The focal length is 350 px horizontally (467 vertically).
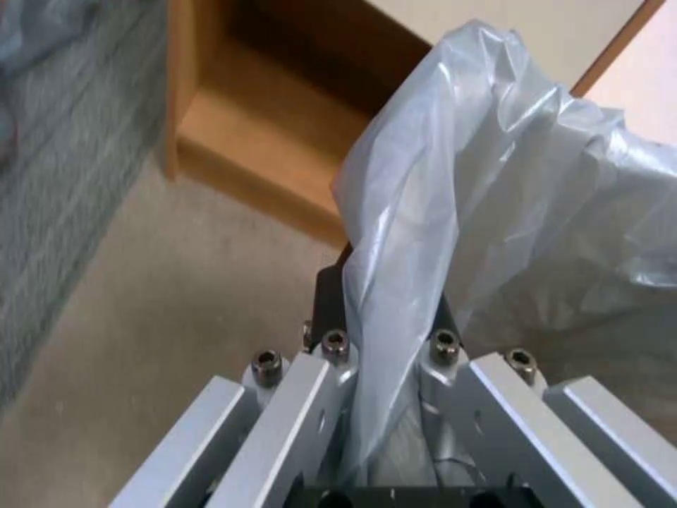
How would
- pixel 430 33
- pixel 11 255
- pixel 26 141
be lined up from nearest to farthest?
pixel 430 33, pixel 11 255, pixel 26 141

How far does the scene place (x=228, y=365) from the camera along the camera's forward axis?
405 millimetres

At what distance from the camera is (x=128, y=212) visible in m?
0.43

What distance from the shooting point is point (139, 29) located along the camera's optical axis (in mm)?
561

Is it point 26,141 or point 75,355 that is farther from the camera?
point 26,141

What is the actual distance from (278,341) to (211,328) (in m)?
0.08

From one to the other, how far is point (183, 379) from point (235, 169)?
204mm

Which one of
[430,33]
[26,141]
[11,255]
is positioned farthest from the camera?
[26,141]

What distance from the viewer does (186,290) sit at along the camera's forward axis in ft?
1.38

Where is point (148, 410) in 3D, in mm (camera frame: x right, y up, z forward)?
(-199, -123, 355)

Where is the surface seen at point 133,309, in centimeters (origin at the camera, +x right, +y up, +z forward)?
(-23.4, -4.8, 38.8)

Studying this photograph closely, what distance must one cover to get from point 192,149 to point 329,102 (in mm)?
233

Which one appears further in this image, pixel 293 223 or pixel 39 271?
pixel 293 223

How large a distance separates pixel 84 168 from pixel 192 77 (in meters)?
0.16

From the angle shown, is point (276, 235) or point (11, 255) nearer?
point (11, 255)

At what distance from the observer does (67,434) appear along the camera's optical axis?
32.1 cm

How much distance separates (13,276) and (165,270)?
0.467ft

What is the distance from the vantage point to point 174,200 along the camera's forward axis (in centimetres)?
46.2

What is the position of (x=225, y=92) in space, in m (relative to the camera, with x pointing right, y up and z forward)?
(-0.161, 0.170, 0.484)

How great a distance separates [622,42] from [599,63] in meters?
0.02

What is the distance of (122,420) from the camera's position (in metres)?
0.34

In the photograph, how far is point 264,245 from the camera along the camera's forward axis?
1.608 feet

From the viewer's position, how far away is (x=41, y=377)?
330 millimetres
